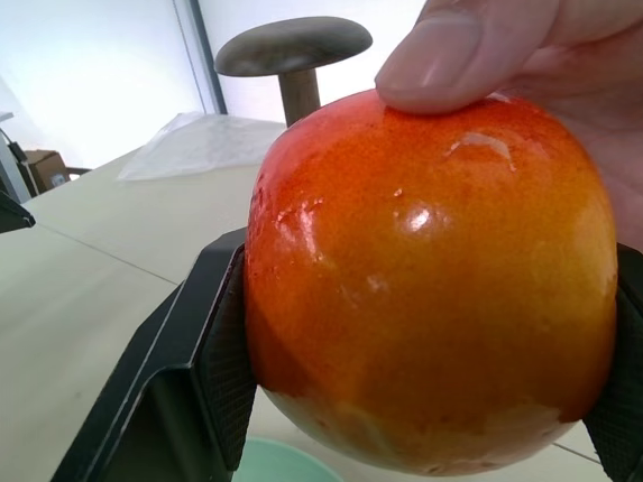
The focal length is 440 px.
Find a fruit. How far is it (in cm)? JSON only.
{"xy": [431, 269], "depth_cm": 5.9}
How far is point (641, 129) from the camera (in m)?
0.108
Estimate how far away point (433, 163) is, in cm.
6.2
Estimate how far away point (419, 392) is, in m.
0.061
